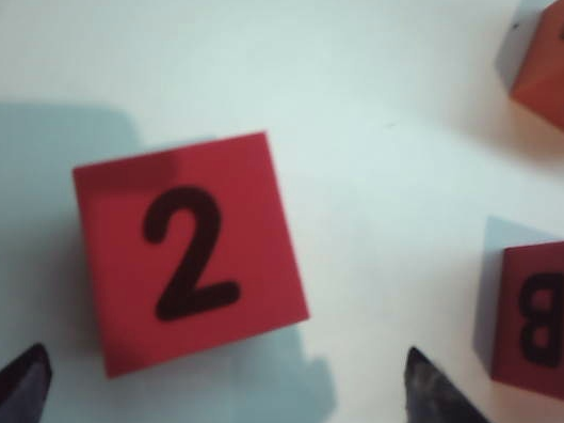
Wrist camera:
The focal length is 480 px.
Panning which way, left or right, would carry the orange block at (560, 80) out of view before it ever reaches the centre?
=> Left.
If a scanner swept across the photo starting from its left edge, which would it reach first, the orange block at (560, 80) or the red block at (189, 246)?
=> The red block.
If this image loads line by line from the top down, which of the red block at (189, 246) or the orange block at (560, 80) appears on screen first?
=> The orange block.
